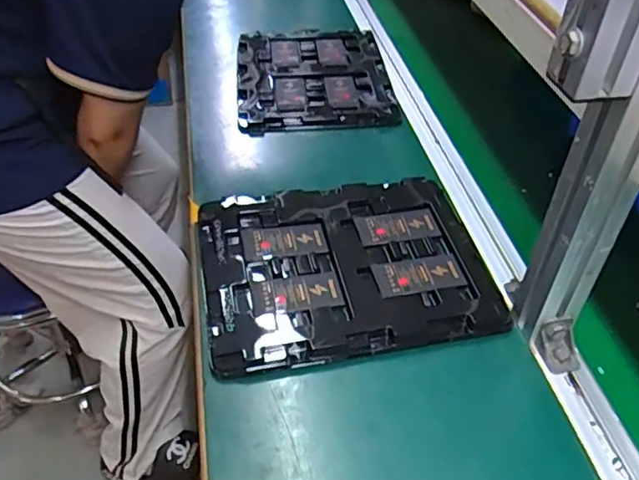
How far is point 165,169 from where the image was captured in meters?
1.162

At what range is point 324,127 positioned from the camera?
805mm

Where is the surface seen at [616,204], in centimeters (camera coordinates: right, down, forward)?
(22.3, -2.7, 44.6)

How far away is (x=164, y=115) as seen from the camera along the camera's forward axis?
211.0 centimetres

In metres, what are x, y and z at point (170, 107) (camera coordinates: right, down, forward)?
(-0.539, -0.480, 2.159)

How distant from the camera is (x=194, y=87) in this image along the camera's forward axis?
858 millimetres

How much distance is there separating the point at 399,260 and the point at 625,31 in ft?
1.013

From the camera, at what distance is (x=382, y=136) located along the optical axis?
31.43 inches

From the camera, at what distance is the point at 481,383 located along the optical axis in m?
0.518

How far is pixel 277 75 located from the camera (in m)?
0.891

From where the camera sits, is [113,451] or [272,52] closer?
[272,52]

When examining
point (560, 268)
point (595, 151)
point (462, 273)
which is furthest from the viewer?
point (462, 273)

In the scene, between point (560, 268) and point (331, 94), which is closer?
point (560, 268)

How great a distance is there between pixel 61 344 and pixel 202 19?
0.733 metres

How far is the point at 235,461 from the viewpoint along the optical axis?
467 millimetres

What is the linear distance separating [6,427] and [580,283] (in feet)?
3.976

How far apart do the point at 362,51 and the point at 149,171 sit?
477 mm

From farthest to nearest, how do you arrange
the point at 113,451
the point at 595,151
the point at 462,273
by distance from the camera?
the point at 113,451 → the point at 462,273 → the point at 595,151

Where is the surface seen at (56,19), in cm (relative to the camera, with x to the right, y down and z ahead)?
(-35.7, -29.9, 81.0)

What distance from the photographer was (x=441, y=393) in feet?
1.669

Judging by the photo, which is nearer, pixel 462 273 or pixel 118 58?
pixel 462 273

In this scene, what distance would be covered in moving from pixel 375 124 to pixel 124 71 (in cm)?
43.7

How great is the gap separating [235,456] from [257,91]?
0.533 meters
